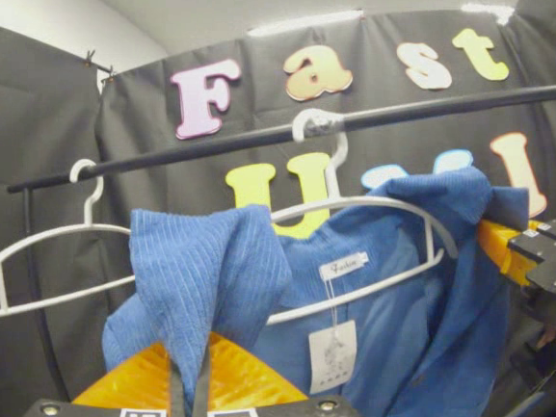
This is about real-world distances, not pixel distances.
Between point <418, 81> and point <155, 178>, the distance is 40 inches.
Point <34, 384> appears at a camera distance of 25 inches.
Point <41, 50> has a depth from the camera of 34 inches.
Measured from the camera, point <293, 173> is 37 inches away.
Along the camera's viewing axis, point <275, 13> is 92 inches out.
